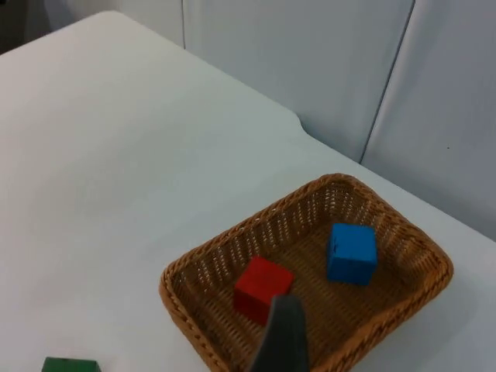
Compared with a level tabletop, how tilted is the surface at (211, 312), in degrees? Around 1 deg
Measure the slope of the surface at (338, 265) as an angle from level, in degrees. Around 90 deg
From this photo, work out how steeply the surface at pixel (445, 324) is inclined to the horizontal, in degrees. Around 0 deg
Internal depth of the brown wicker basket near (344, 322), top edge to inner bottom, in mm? Around 55 mm
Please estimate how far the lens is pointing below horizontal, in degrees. Around 47 deg
